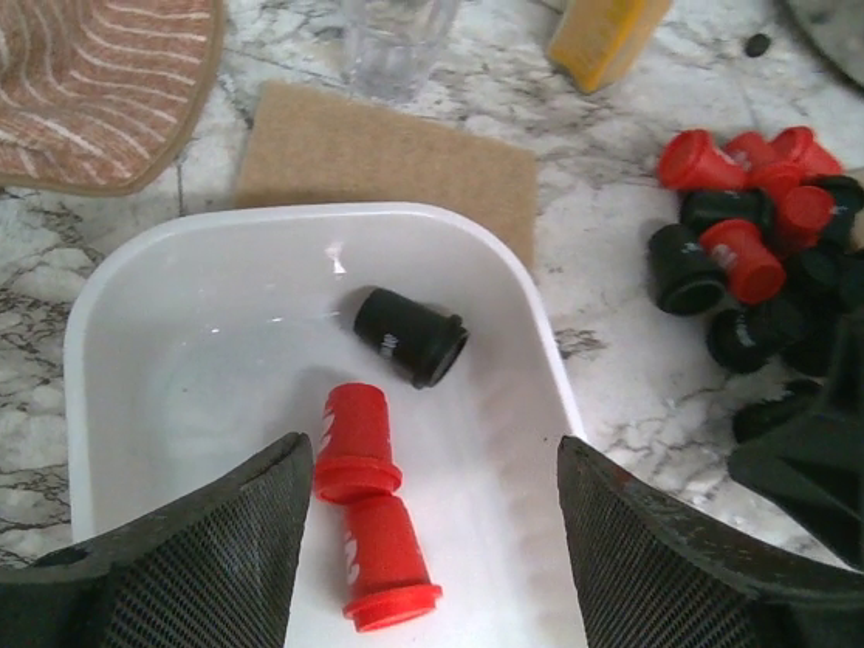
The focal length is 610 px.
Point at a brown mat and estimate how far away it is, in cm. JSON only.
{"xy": [395, 155], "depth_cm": 31.0}
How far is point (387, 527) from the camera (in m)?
0.223
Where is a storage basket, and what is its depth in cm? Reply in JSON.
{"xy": [209, 374], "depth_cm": 25.1}
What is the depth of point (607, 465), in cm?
11.8
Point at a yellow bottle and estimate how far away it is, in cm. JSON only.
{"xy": [603, 34], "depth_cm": 34.1}
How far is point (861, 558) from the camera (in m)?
0.221
